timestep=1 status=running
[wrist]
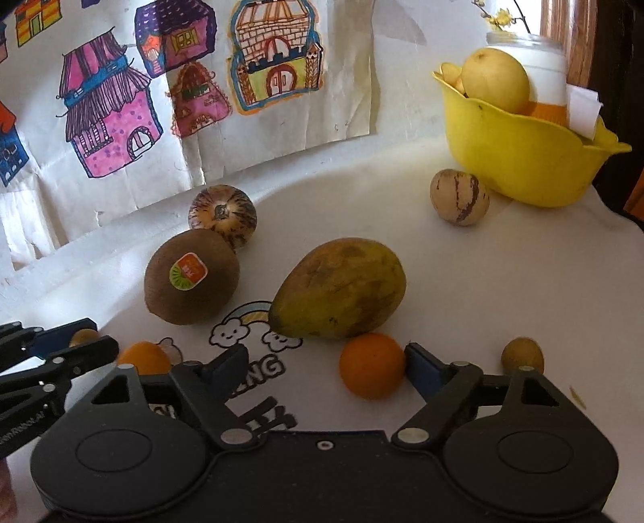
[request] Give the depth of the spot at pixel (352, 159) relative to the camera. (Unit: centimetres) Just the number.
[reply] 30.2
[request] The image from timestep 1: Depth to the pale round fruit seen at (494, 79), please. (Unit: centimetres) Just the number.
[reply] 15.4
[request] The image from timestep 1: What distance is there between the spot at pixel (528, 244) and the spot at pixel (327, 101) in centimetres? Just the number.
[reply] 21.9
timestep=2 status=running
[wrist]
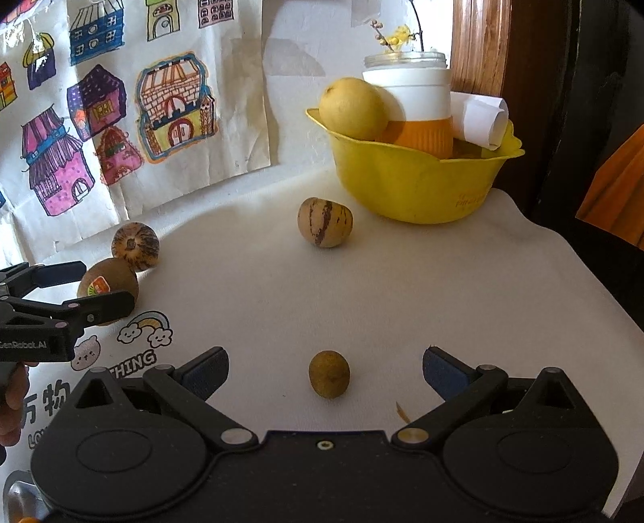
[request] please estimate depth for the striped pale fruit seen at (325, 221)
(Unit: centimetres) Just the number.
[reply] 24.8
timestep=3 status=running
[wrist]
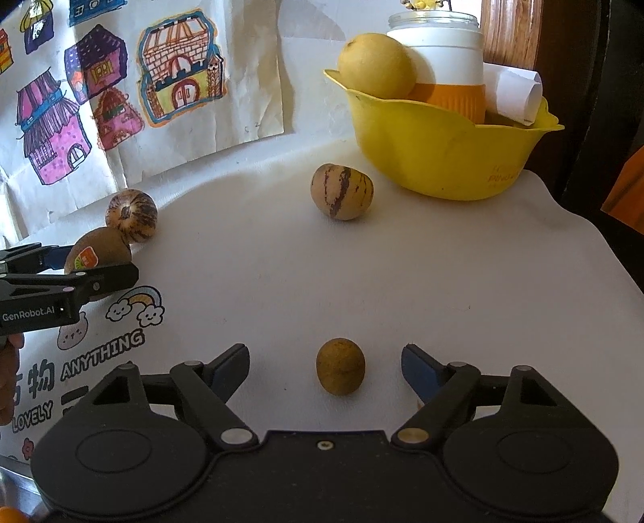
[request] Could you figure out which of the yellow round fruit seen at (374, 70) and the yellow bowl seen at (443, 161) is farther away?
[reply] yellow bowl
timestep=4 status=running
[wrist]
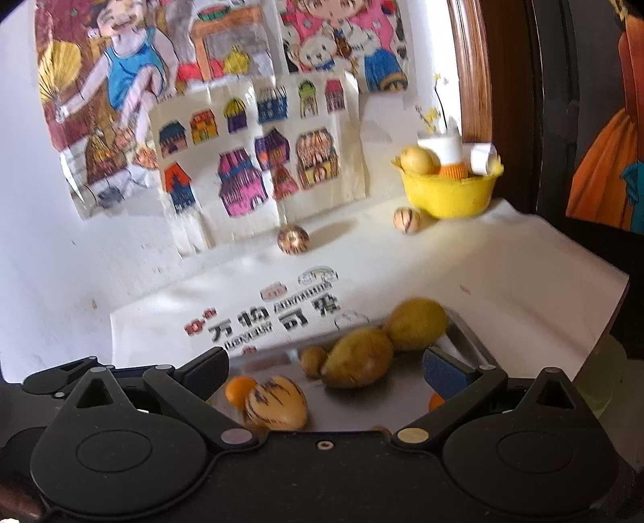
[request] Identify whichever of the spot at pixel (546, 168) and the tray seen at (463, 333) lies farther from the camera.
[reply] spot at pixel (546, 168)
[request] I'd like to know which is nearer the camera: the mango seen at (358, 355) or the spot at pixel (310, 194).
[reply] mango seen at (358, 355)
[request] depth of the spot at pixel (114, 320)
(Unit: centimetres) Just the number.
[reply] 42.6
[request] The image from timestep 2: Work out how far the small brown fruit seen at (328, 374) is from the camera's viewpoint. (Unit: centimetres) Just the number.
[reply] 17.2
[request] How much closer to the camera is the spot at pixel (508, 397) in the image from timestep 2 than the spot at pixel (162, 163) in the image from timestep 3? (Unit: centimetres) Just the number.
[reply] 18.1
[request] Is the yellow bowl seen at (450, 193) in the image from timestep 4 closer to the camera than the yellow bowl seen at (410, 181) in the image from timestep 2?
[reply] No
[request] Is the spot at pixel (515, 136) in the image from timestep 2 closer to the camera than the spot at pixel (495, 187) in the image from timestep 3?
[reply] No
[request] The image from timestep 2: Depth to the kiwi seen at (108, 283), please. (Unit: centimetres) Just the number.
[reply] 19.8
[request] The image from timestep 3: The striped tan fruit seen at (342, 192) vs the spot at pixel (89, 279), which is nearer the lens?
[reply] spot at pixel (89, 279)
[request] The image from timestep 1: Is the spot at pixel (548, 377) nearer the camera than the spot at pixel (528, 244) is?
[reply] Yes
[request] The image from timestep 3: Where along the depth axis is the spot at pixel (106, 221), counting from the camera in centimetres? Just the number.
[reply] 21.1
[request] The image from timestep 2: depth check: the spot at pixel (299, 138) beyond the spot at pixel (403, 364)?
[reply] Yes
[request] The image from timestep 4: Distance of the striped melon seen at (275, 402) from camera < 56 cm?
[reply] Yes
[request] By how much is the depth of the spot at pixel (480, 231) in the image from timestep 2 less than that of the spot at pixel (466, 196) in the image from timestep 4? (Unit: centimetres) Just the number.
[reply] 17.1
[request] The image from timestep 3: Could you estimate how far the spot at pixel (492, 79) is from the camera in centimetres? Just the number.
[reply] 20.0
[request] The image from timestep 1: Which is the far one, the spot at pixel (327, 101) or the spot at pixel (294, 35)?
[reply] spot at pixel (327, 101)
